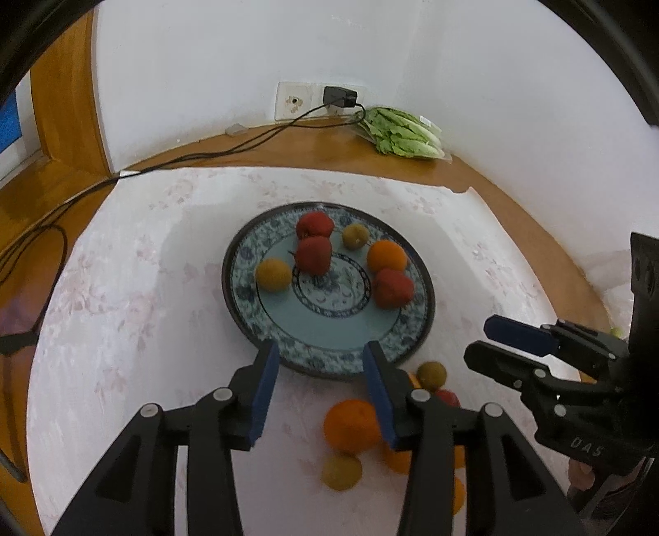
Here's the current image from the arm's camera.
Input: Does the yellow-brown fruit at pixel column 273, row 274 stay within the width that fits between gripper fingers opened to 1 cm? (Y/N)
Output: N.
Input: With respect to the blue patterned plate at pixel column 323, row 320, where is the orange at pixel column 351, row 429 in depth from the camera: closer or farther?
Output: closer
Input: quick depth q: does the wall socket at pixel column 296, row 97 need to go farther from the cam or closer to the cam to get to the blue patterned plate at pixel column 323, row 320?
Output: closer
